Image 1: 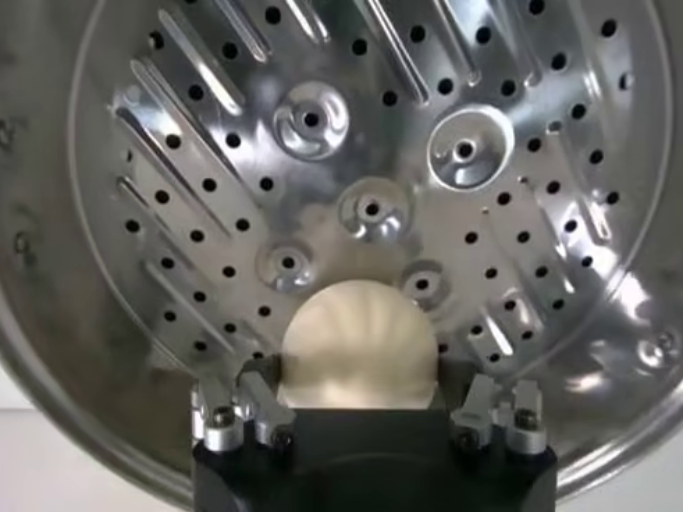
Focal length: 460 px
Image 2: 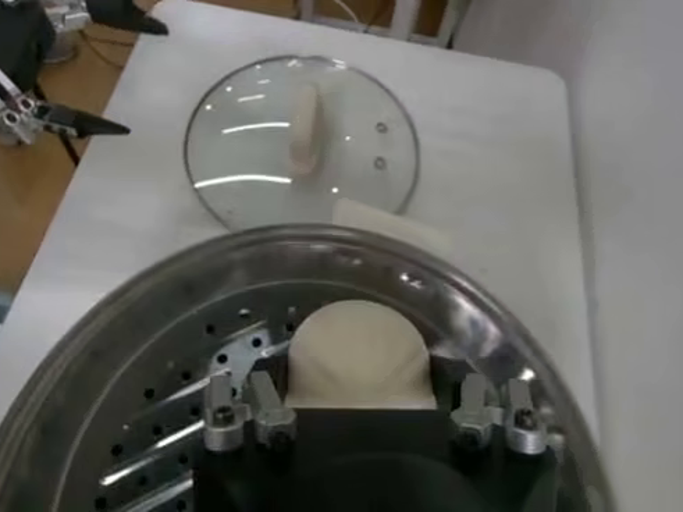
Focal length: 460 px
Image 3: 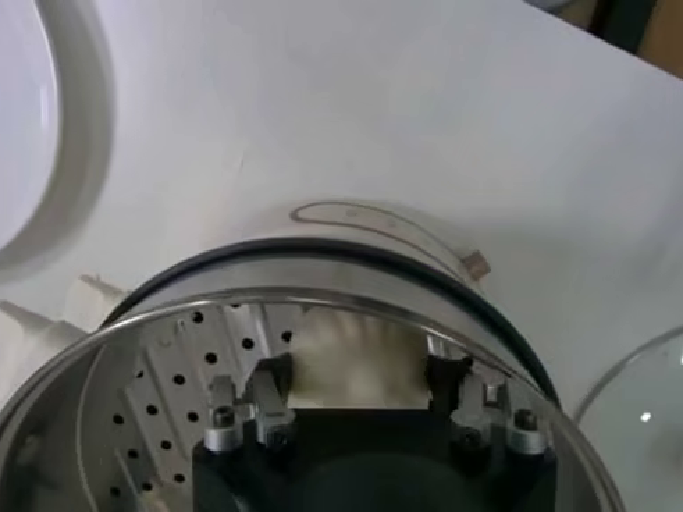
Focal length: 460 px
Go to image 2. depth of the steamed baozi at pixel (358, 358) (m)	0.224
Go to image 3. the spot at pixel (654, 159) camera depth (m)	0.354
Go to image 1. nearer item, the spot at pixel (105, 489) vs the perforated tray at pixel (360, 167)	perforated tray at pixel (360, 167)
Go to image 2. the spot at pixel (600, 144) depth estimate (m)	0.568
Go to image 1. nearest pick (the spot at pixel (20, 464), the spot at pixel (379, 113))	spot at pixel (379, 113)
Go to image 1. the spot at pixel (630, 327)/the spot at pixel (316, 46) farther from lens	spot at pixel (630, 327)
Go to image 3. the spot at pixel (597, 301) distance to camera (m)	0.389
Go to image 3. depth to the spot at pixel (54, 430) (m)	0.250
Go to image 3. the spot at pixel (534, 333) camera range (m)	0.400
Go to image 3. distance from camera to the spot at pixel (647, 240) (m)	0.372
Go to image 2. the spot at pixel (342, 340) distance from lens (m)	0.227
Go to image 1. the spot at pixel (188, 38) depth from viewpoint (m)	0.190
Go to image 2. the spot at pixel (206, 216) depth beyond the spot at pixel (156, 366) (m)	0.224
